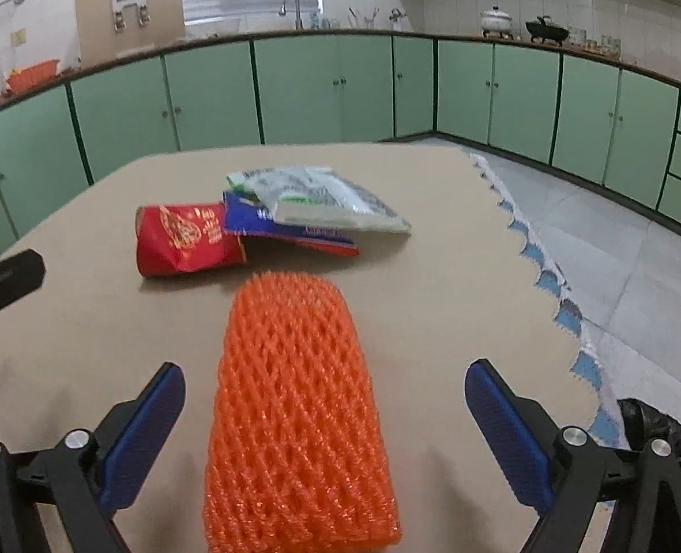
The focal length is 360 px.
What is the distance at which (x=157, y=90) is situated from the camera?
1241 mm

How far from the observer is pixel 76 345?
0.597 ft

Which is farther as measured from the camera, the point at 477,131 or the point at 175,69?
the point at 477,131

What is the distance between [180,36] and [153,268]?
5.714 ft

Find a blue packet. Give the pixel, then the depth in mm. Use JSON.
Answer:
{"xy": [288, 232], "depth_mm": 231}

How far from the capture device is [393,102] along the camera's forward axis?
206.6 centimetres

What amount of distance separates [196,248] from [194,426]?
0.134 meters

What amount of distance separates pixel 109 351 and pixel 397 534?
0.613 ft

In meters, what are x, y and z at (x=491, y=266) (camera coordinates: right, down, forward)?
(0.105, -0.006, 0.231)

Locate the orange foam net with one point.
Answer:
(298, 424)

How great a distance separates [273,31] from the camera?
142.1 cm

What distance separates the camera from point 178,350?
18.3cm

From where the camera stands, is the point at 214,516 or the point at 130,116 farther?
the point at 130,116

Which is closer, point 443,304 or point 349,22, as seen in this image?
point 443,304

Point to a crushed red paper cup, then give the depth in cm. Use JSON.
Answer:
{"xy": [185, 242], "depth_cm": 23.7}

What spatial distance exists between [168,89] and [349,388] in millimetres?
1623

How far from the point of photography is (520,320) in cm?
18.6

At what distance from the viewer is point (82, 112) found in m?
1.073

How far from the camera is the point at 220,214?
0.274m

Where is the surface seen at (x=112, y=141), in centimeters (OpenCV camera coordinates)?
(-99.1, -58.1, 122.4)
